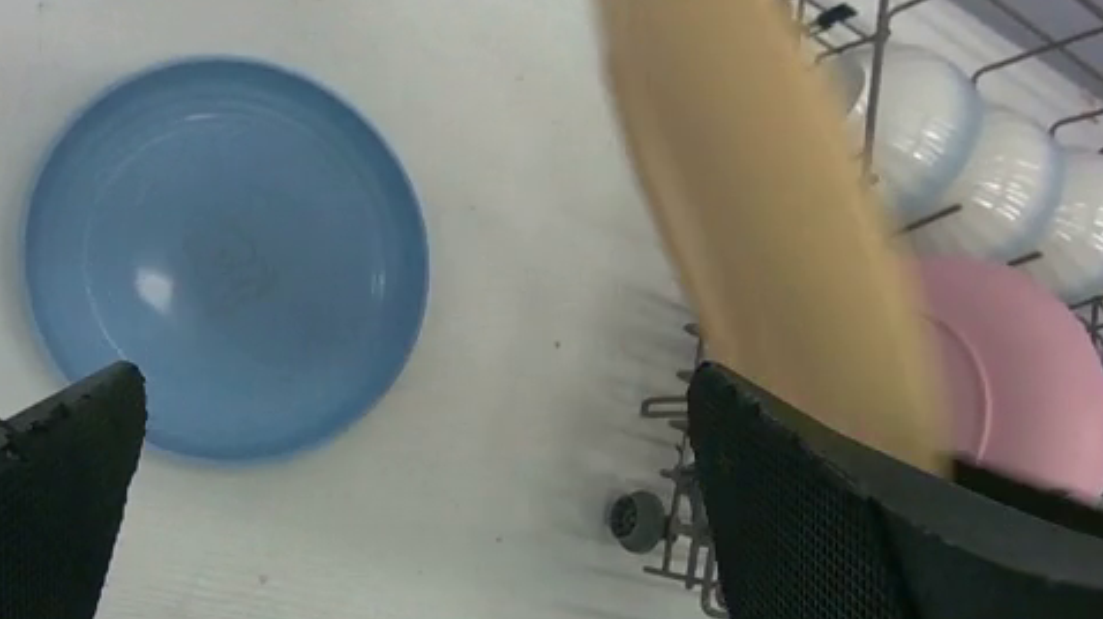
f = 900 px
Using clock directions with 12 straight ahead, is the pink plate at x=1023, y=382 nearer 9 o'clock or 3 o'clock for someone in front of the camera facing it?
9 o'clock
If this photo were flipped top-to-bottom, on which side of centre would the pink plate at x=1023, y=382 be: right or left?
right
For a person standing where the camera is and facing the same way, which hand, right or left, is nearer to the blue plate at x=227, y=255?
left
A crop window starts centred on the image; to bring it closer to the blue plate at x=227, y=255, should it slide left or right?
left
